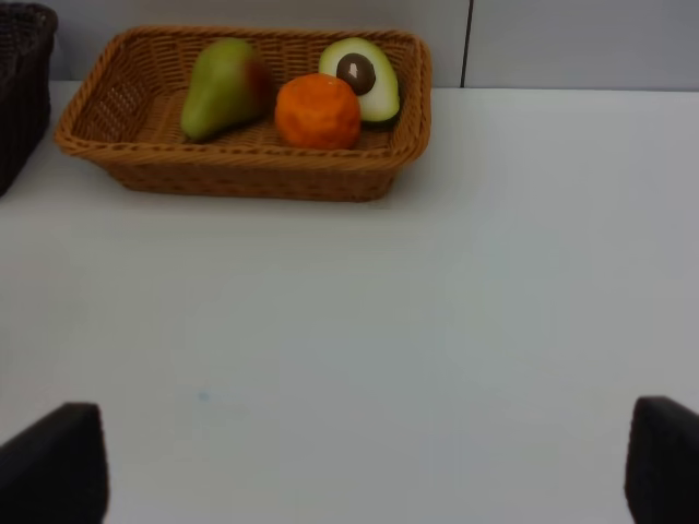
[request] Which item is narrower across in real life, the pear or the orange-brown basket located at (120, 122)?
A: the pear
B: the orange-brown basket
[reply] A
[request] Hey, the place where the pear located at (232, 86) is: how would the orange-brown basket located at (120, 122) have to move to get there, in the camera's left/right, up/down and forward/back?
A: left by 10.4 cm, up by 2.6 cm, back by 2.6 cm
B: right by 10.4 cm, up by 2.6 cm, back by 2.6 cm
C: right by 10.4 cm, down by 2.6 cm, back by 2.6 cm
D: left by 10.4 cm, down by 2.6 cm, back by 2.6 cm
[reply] B
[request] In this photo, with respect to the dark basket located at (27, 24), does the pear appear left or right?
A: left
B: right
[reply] B
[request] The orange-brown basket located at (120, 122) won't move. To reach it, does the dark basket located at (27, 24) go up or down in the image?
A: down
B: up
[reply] A
